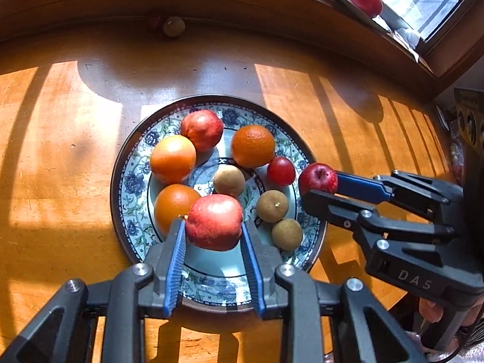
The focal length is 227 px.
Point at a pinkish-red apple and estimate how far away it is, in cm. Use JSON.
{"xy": [215, 221], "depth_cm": 10.8}
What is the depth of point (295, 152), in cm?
20.2
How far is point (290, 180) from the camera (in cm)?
17.9
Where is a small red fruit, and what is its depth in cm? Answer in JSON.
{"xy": [280, 170], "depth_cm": 17.7}
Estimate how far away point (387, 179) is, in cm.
13.8
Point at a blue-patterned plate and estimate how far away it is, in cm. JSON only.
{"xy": [132, 196], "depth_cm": 15.4}
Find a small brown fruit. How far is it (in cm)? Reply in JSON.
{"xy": [173, 26], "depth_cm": 23.1}
